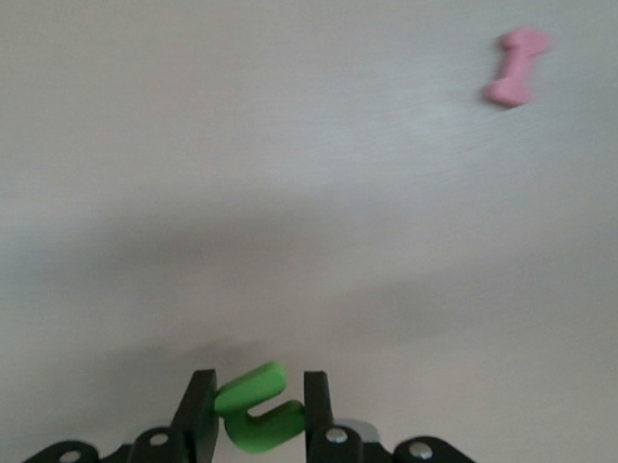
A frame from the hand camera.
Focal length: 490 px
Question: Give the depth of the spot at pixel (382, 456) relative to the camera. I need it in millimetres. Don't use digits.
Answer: one hundred eighteen millimetres

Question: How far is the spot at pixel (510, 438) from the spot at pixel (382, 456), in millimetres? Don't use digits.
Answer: one hundred forty-six millimetres

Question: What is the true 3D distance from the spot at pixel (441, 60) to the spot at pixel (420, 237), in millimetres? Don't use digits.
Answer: eighty millimetres

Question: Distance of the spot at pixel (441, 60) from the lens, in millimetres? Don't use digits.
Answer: two hundred eighteen millimetres

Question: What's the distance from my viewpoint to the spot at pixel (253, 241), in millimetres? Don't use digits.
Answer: two hundred twenty-two millimetres

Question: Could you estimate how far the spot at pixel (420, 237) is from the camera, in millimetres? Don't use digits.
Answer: two hundred twenty-four millimetres

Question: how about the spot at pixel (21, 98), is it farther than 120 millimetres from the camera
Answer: yes

